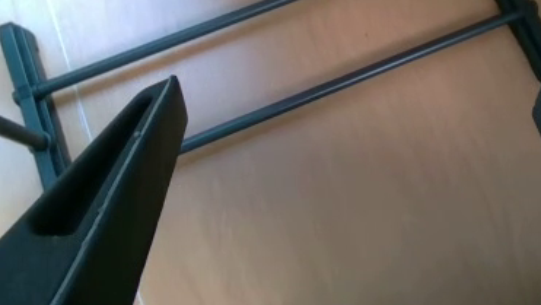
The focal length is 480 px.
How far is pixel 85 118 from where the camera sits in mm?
743

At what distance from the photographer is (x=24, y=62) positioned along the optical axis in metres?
0.730

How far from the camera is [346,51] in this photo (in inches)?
28.63

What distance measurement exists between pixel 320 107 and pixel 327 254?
21.4cm

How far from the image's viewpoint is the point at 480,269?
656mm

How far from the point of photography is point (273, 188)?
0.698 m

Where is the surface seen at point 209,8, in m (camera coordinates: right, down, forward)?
(-0.097, -0.231, 0.760)

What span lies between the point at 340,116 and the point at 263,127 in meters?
0.117

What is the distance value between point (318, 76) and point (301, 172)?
15.0cm

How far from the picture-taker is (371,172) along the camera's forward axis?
691mm

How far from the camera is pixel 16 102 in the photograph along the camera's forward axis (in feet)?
2.354

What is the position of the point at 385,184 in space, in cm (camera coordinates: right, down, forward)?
(16.7, 4.6, 68.7)

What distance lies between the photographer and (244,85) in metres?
0.731

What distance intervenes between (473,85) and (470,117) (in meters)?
0.052

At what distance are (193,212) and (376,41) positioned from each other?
376mm

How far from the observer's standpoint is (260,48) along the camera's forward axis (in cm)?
74.1

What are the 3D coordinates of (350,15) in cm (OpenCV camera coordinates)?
(12.7, -21.9, 73.8)

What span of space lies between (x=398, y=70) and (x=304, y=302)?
1.199ft
